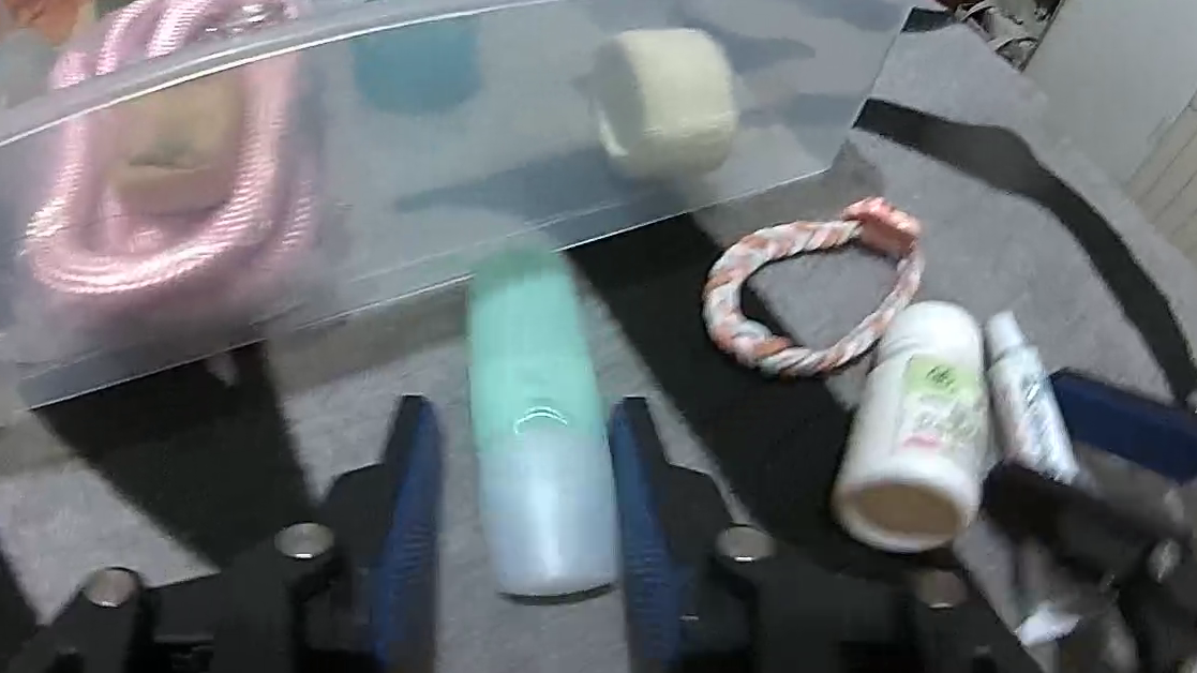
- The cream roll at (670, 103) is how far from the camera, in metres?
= 0.130
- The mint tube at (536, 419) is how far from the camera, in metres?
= 0.112
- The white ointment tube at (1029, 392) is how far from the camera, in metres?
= 0.120
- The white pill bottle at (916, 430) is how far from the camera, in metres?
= 0.104
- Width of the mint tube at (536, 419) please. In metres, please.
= 0.024
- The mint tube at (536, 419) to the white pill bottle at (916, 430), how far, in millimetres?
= 72
